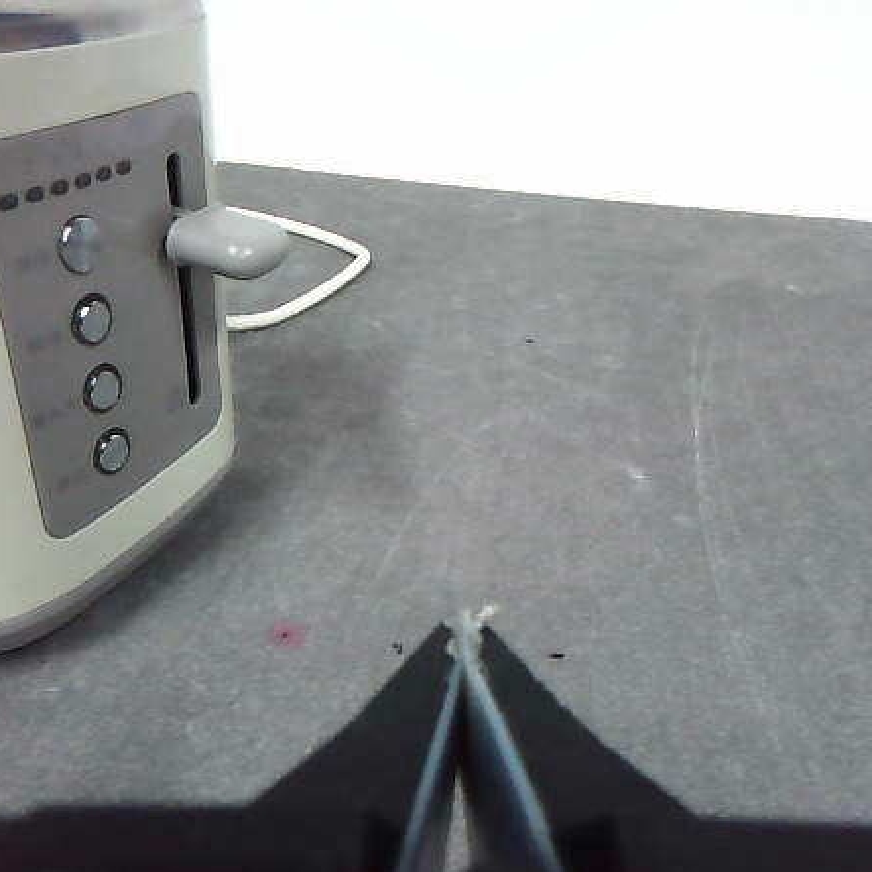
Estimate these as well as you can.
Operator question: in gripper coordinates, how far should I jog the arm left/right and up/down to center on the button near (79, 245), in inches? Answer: Left by 4.0 in; up by 1.7 in.
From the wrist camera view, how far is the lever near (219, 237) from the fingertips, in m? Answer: 0.165 m.
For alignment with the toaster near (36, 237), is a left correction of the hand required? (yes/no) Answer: Yes.
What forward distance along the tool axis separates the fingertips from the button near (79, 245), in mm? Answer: 117 mm.
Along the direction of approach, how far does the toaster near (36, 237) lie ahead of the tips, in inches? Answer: 4.1 in.
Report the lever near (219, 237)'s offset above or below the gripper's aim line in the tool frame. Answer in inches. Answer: Up by 1.7 in.
